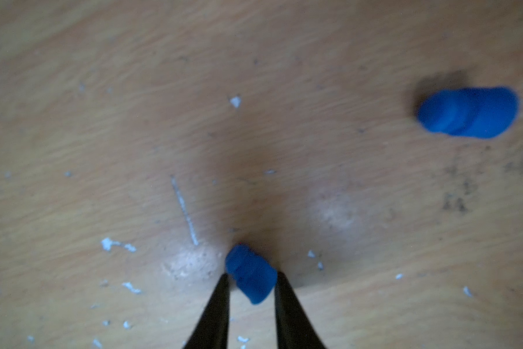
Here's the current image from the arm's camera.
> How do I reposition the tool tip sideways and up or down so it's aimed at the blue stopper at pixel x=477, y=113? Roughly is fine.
Just 72 mm right and 76 mm up.
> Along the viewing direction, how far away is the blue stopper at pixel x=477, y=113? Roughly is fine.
About 62 mm from the camera.
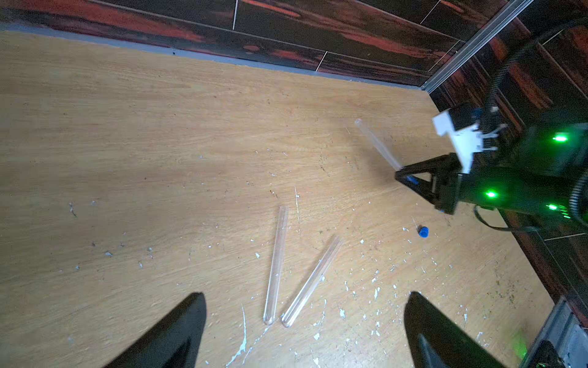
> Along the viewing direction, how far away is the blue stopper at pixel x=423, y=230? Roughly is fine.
About 443 mm from the camera.
